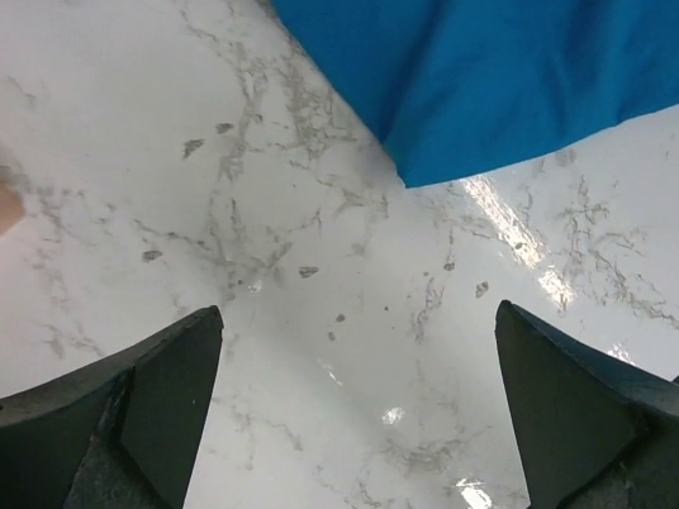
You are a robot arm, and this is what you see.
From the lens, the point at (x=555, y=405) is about 10.1 cm away.
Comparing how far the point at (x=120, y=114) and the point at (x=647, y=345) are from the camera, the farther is the point at (x=647, y=345).
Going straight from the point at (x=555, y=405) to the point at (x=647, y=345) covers 26.3 cm.
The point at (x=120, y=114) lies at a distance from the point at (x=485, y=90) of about 19.3 cm.
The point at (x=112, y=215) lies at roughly 26.9 cm from the camera.
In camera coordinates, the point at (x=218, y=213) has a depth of 27.4 cm.
